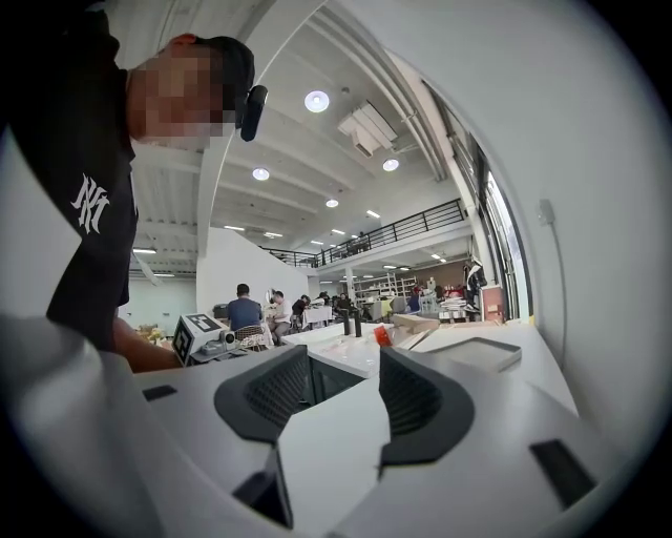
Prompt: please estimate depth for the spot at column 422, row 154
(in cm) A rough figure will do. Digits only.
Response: 455

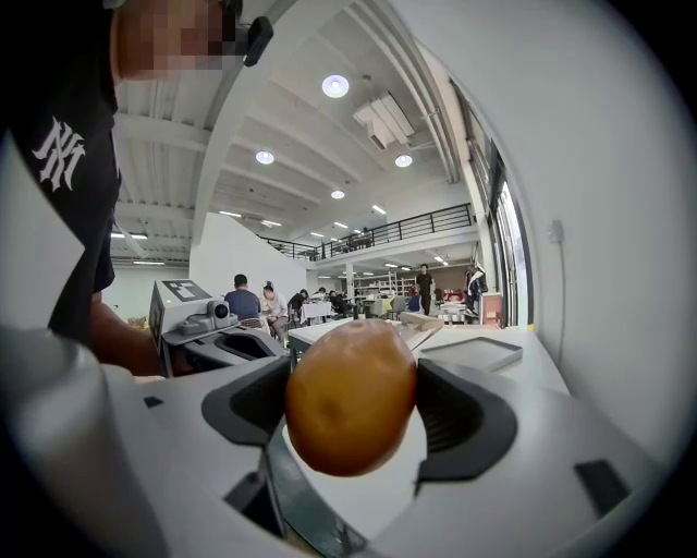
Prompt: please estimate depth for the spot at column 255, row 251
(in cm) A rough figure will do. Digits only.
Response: 479

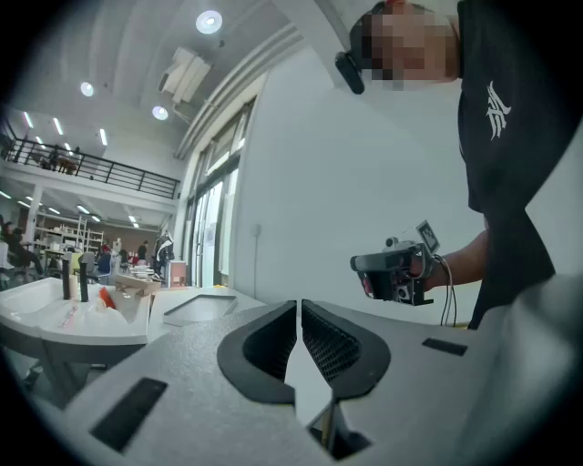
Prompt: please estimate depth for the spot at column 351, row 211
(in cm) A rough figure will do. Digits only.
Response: 69

